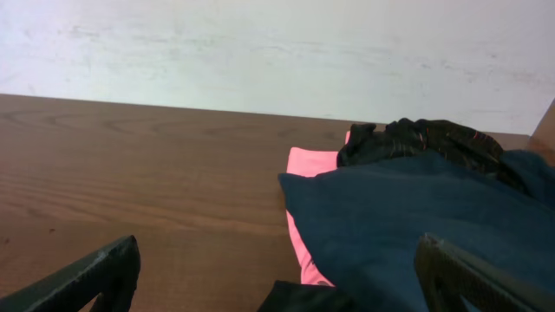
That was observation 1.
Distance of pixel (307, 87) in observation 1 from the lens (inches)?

about 22.6 inches

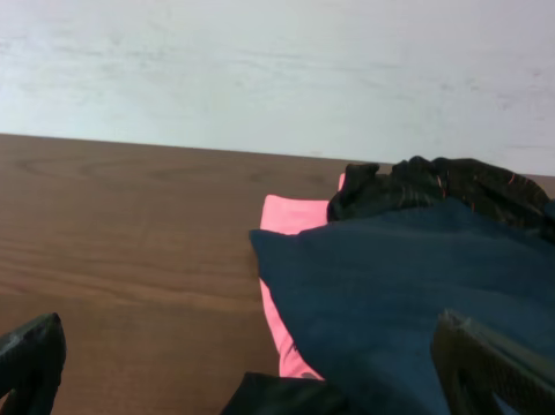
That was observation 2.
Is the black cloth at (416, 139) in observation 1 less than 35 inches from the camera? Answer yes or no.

yes

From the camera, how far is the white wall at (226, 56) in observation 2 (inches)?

about 20.9 inches

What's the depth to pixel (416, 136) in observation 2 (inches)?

about 23.5 inches

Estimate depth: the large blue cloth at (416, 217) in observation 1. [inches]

about 11.5 inches

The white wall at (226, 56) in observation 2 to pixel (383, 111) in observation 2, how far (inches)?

about 9.7 inches

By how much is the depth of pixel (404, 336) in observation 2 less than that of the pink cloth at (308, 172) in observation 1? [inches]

6.3 inches

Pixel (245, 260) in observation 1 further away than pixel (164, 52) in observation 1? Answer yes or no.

no

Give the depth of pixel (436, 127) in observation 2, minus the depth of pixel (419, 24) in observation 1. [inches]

3.4 inches

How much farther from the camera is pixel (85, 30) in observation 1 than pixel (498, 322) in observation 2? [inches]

10.5 inches

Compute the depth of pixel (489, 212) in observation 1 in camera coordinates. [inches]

about 11.9 inches

